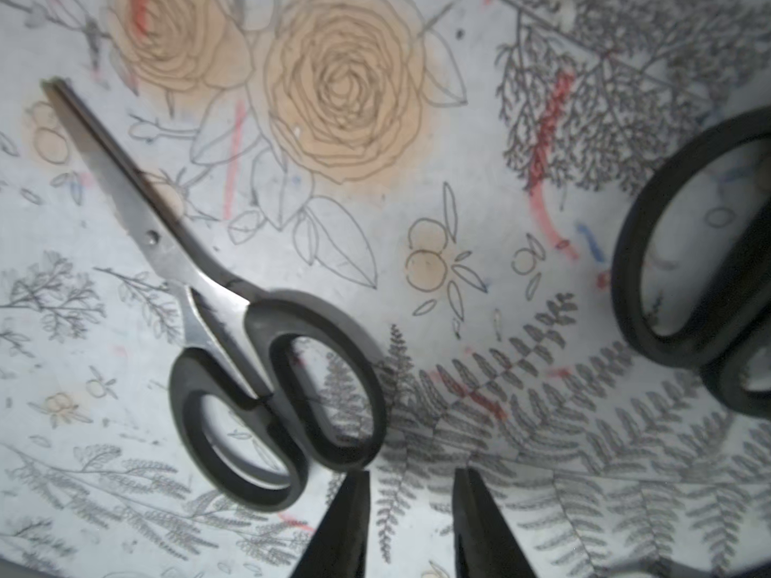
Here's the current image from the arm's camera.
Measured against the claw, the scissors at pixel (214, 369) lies left.
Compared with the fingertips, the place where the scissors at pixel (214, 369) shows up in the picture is higher.
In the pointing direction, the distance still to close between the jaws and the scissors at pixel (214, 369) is 17 mm.
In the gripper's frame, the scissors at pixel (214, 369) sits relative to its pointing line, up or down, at 23 mm up.
